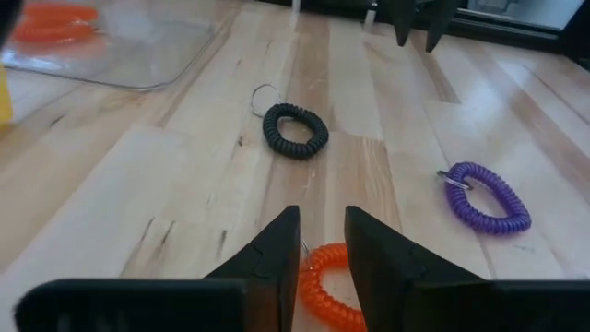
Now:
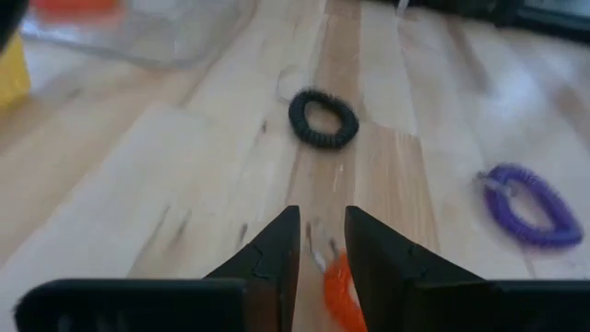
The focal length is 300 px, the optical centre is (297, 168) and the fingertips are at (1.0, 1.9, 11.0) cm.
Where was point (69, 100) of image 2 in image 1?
[53, 126]
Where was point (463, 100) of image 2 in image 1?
[426, 106]
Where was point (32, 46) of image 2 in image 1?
[14, 75]
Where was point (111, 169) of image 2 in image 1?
[95, 187]
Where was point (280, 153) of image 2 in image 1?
[256, 164]
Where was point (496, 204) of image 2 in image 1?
[455, 198]
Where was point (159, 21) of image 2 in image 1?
[136, 46]
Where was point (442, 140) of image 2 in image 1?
[407, 144]
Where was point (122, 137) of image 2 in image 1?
[105, 158]
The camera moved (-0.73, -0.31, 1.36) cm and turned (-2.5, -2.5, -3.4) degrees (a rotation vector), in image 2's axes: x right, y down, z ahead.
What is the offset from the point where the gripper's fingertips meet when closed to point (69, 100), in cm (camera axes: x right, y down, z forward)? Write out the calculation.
In image 1: (53, 126)
Lens distortion: small
With the camera's turn undone = (53, 126) rotated by (2.5, 2.5, 3.4) degrees = (75, 101)
Shift in x = 75 - 69 = 6 px, too small to triangulate
Estimated depth ≈ 17.6 cm
Right of the camera ≈ -13.6 cm
Down from the camera ≈ -4.0 cm
From the fingertips = (right, down, depth) - fingertips = (-13.6, -4.0, 17.6) - (1.0, 1.9, 11.0) = (-14.6, -5.9, 6.6) cm
Would closing now pinch that exact spot? no
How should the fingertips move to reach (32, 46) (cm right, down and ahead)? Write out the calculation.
In image 1: (14, 75)
Lens distortion: small
With the camera's turn undone = (14, 75) rotated by (2.5, 2.5, 3.4) degrees = (40, 48)
Shift in x = 40 - 32 = 8 px, too small to triangulate
Estimated depth ≈ 20.7 cm
Right of the camera ≈ -18.5 cm
Down from the camera ≈ -8.6 cm
From the fingertips = (right, down, depth) - fingertips = (-18.5, -8.6, 20.7) - (1.0, 1.9, 11.0) = (-19.5, -10.5, 9.7) cm
Would closing now pinch that exact spot? no
